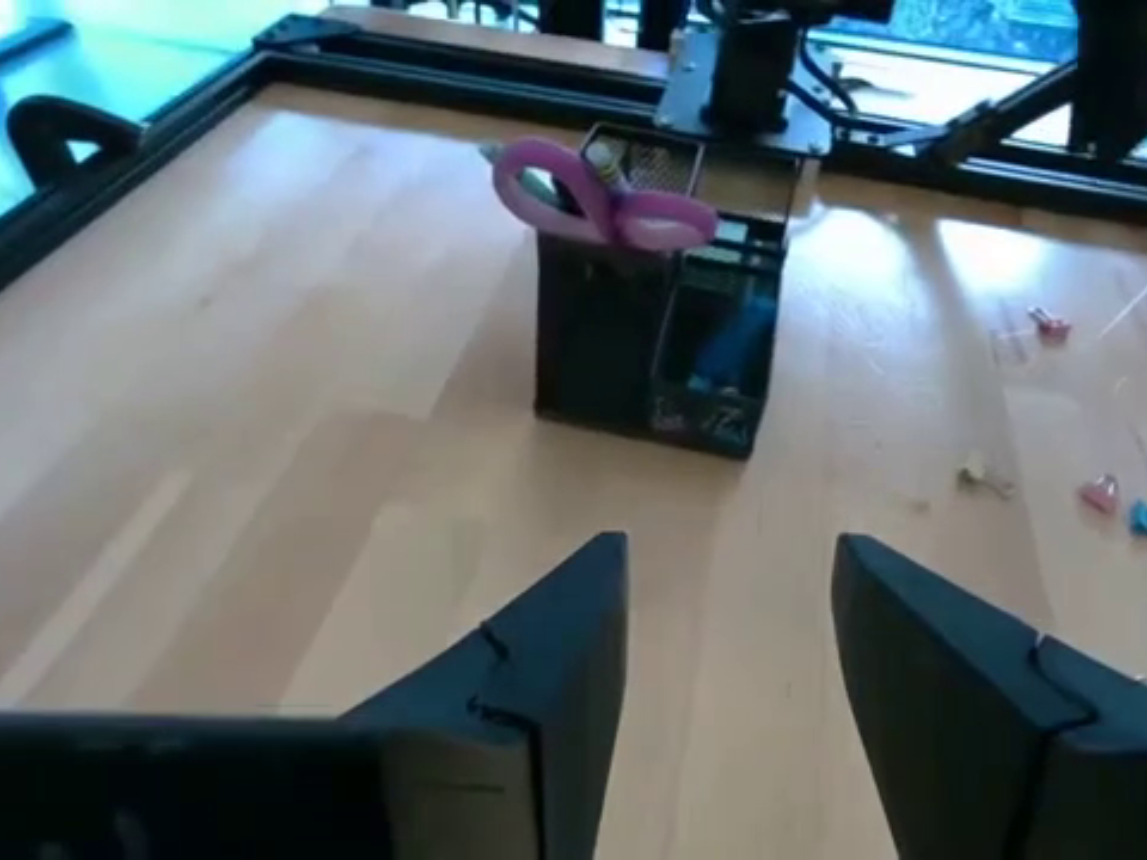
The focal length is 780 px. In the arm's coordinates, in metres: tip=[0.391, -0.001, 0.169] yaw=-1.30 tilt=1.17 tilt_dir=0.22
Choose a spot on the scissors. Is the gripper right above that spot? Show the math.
Scissors: pixel (634, 218)
Spot straight below the gripper: below the picture
Offset right in the picture: about -0.009 m
Offset up in the picture: about 0.178 m
Picture right, in the arm's axes = (cos(yaw), sin(yaw)) = (cos(-1.30), sin(-1.30)) = (0.267, -0.964)
Picture up, in the arm's axes = (-sin(yaw), cos(yaw)) = (0.964, 0.267)
Move = offset right * picture right + offset up * picture up = -0.009 * (0.267, -0.964) + 0.178 * (0.964, 0.267) = (0.169, 0.056) m
Goal = tip + move = (0.391, -0.001) + (0.169, 0.056) = (0.560, 0.055) m
Distance to move = sqrt(0.169^2 + 0.056^2) = 0.178 m
Lined up (within 0.02 m)? 0.178 >= 0.02, so no
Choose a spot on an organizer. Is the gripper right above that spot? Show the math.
Organizer: pixel (655, 321)
Spot straight below the gripper: below the picture
Offset right in the picture: about 0.006 m
Offset up in the picture: about 0.201 m
Picture right, in the arm's axes = (cos(yaw), sin(yaw)) = (cos(-1.30), sin(-1.30)) = (0.267, -0.964)
Picture up, in the arm's axes = (-sin(yaw), cos(yaw)) = (0.964, 0.267)
Move = offset right * picture right + offset up * picture up = 0.006 * (0.267, -0.964) + 0.201 * (0.964, 0.267) = (0.195, 0.048) m
Goal = tip + move = (0.391, -0.001) + (0.195, 0.048) = (0.586, 0.047) m
Distance to move = sqrt(0.195^2 + 0.048^2) = 0.201 m
Lined up (within 0.02 m)? 0.201 >= 0.02, so no
